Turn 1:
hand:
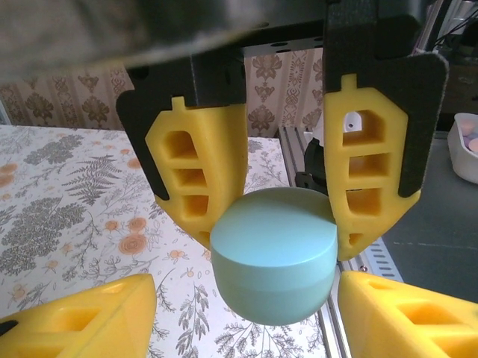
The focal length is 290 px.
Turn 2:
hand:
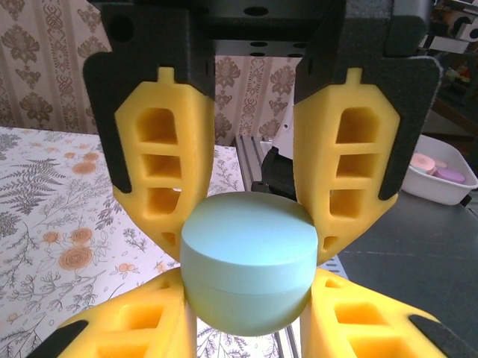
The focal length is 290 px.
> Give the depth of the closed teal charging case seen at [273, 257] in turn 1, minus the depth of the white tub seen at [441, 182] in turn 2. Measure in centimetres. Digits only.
-55.6
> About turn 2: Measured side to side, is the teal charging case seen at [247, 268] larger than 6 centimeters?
no
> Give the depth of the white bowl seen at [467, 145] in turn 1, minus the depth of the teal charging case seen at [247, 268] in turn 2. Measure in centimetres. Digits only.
59.7
